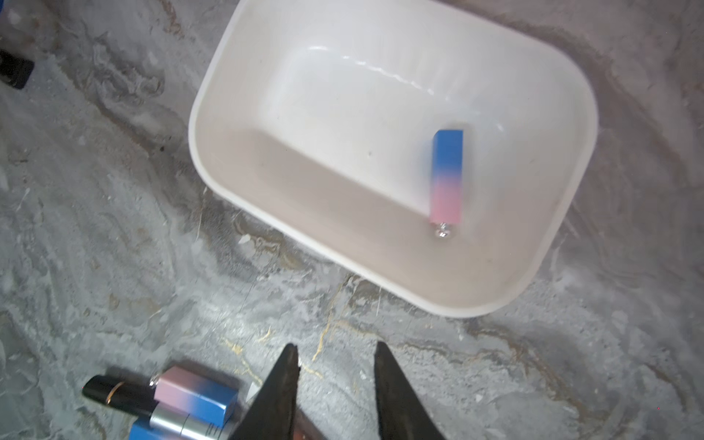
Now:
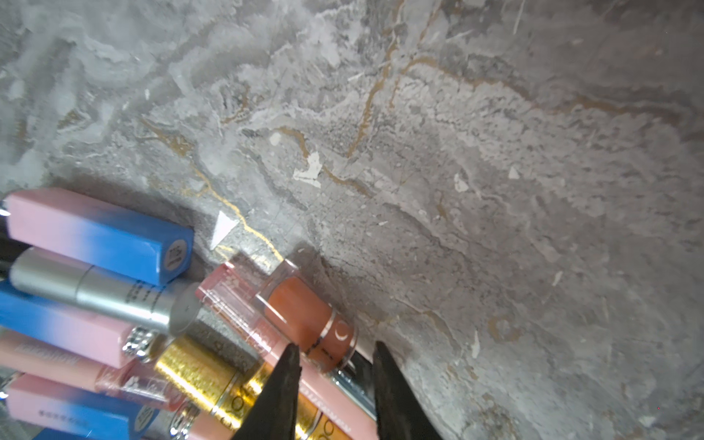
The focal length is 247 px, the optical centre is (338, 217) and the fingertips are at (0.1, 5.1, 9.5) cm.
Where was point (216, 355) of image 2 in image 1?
out of view
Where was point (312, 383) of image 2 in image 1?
out of view
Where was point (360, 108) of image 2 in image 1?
[318, 339]
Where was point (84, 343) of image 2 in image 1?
out of view
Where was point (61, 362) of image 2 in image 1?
out of view
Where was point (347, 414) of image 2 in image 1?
out of view
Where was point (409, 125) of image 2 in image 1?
[338, 348]
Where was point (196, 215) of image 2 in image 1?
[240, 383]
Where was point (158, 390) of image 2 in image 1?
out of view
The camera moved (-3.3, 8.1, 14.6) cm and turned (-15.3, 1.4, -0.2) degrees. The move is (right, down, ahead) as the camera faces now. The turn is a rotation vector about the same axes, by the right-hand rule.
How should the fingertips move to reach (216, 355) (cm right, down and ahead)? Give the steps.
In image 1: out of view, so can't triangulate
Depth by eye ≈ 12.9 cm
Right of the camera ≈ -6.3 cm
Down from the camera ≈ 6.8 cm
From the fingertips = (right, down, depth) − fingertips = (-6.3, 6.8, 12.9) − (0.1, 5.1, 9.5) = (-6.4, 1.7, 3.4) cm
Between the fingers? no
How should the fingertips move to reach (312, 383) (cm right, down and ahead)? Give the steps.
In image 1: out of view, so can't triangulate
Depth by eye ≈ 10.5 cm
Right of the camera ≈ -1.1 cm
Down from the camera ≈ 6.6 cm
From the fingertips = (right, down, depth) − fingertips = (-1.1, 6.6, 10.5) − (0.1, 5.1, 9.5) = (-1.2, 1.5, 1.0) cm
Between the fingers? no
